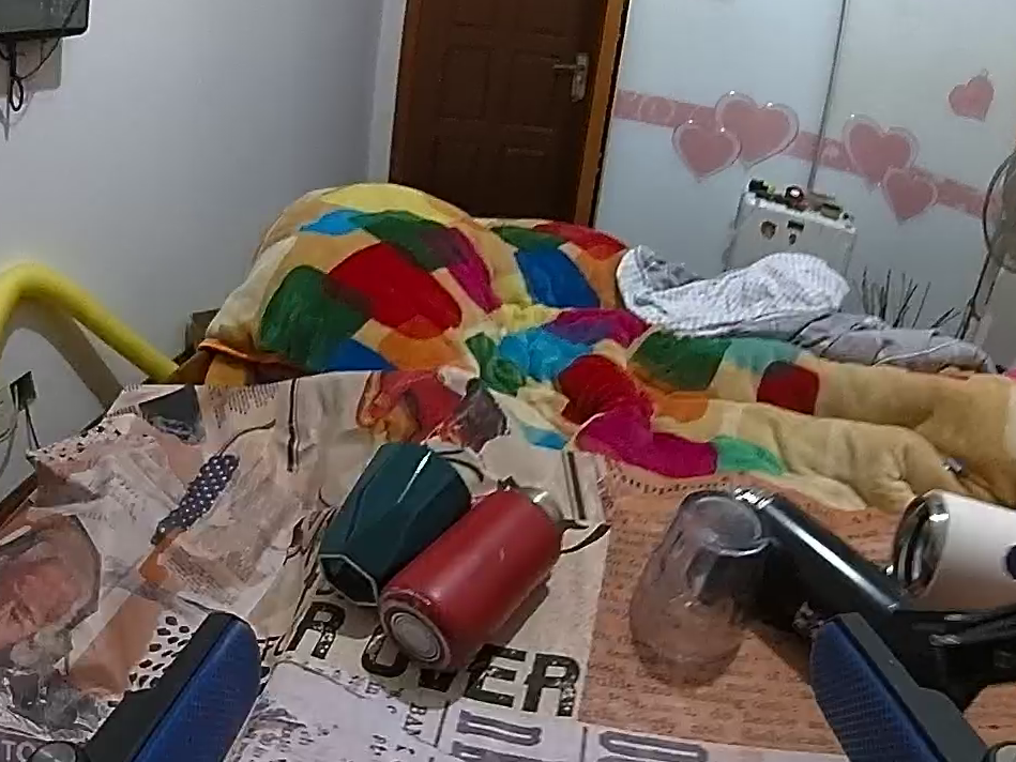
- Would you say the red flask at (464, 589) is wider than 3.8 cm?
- Yes.
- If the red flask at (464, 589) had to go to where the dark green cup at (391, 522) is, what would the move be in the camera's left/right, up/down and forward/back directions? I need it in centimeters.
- Left: 4.4 cm, up: 3.0 cm, forward: 3.0 cm.
